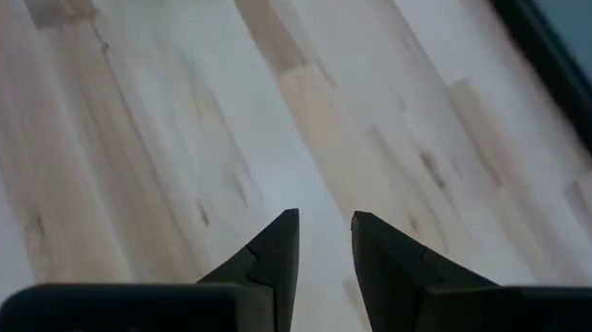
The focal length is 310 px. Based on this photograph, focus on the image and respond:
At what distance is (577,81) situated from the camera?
0.265 metres

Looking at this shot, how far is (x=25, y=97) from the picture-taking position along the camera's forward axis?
19.2cm

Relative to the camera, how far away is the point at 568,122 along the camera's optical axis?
0.271m

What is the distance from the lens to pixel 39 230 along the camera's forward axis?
0.175 meters

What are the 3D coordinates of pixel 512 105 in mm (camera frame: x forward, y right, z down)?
(265, 185, -52)

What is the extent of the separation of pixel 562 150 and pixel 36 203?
1.272ft

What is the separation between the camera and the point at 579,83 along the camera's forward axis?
26.5cm

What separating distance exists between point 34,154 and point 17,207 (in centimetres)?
3.2

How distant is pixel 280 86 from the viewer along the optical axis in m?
0.227

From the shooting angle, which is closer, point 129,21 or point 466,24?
point 129,21

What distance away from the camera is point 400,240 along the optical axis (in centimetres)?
7.9

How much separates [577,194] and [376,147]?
177mm

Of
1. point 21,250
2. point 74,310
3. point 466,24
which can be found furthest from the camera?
point 466,24

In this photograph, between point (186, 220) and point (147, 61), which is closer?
point (186, 220)

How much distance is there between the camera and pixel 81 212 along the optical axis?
181 mm

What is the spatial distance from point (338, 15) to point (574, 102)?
0.216 metres

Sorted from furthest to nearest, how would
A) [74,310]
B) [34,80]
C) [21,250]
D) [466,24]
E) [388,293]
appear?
[466,24], [34,80], [21,250], [388,293], [74,310]

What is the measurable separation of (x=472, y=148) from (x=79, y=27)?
0.300 metres

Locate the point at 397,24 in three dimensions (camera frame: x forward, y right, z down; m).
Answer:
(0.263, 0.086, -0.120)

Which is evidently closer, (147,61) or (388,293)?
(388,293)

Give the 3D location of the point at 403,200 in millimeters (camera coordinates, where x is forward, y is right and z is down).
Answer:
(223, 77, 24)

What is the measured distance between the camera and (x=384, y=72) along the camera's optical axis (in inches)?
9.76

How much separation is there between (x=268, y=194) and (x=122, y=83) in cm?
12.2
